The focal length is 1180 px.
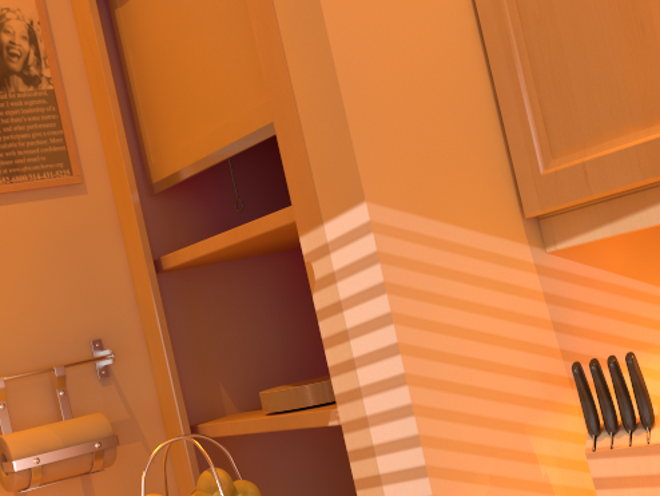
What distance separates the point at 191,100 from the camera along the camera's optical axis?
201cm

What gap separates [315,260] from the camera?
1.68 metres

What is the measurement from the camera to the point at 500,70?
1.73m

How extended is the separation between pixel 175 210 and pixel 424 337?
0.77 metres

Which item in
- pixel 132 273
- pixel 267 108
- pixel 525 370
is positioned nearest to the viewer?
pixel 525 370

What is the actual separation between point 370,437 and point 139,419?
61 centimetres

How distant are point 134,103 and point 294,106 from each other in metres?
0.59

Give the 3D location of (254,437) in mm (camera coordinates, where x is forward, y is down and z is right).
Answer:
(2227, 359, -142)

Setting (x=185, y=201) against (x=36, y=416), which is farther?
(x=185, y=201)

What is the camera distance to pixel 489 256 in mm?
1690

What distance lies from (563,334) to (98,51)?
961 mm

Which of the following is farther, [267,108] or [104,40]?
[104,40]

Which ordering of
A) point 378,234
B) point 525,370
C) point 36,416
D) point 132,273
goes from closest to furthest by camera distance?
point 378,234, point 525,370, point 36,416, point 132,273

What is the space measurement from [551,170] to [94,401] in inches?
34.9

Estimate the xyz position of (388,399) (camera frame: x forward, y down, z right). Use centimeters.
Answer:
(160, 20, 8)

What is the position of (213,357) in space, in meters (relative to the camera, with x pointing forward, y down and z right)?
(2.21, 0.21, -0.22)

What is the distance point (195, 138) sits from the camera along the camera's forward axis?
2.02 metres

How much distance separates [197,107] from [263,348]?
1.70 feet

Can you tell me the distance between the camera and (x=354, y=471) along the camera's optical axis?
168cm

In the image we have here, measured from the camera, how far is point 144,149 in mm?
2163

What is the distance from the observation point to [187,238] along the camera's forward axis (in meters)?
2.22

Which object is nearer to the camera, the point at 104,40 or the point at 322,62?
the point at 322,62

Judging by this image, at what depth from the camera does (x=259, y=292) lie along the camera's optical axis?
229cm
